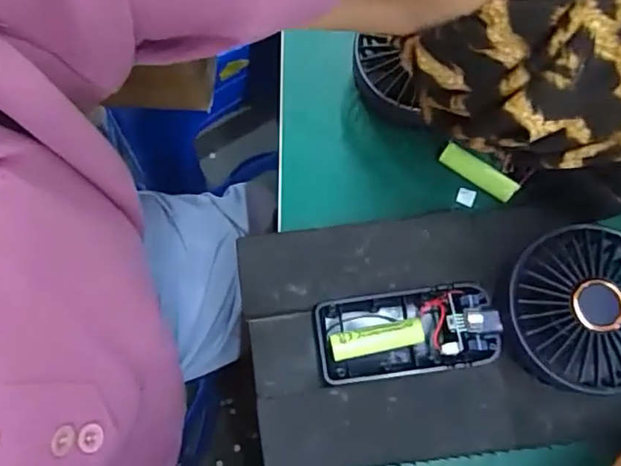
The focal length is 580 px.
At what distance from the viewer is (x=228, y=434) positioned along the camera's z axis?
102.8 cm

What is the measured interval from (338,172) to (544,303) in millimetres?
167

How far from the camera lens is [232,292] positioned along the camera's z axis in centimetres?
57.4

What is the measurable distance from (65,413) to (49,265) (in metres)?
0.067

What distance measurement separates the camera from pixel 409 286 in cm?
32.7

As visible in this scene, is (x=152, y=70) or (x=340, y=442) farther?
(x=152, y=70)

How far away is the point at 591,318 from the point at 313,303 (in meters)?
0.144

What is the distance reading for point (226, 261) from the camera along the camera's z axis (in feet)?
1.849

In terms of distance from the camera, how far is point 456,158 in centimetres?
36.9

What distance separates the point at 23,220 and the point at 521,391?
0.906 feet

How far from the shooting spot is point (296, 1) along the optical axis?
18.8 cm

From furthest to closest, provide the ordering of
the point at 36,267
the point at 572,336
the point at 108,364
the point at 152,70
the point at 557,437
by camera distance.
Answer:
the point at 152,70 → the point at 557,437 → the point at 572,336 → the point at 108,364 → the point at 36,267

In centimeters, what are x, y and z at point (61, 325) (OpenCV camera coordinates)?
(-10.2, 3.8, 23.4)

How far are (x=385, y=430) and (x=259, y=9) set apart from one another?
0.225m

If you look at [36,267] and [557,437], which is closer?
[36,267]

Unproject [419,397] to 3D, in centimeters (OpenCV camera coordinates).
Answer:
(5.8, 8.8, 31.2)

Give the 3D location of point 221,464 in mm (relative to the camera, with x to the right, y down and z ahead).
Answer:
(-156, 405, 1013)

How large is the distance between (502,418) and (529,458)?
43 millimetres

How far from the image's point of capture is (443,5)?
0.703ft

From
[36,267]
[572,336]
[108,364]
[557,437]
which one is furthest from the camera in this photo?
[557,437]

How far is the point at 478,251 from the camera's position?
33.0 centimetres

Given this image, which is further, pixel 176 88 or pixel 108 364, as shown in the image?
pixel 176 88

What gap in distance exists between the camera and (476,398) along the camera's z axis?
0.310 meters
